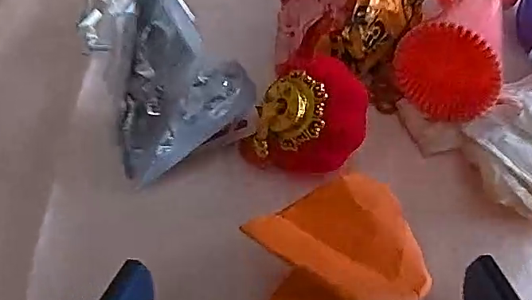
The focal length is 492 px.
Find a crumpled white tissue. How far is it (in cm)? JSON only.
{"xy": [531, 154], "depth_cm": 15.2}
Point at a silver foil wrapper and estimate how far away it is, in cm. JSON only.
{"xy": [161, 78], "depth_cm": 13.2}
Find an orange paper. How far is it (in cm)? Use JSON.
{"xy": [340, 261], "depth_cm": 11.9}
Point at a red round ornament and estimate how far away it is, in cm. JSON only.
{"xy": [308, 114], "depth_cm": 14.3}
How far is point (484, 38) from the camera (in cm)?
14.8
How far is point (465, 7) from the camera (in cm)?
16.3
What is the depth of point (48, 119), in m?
0.168
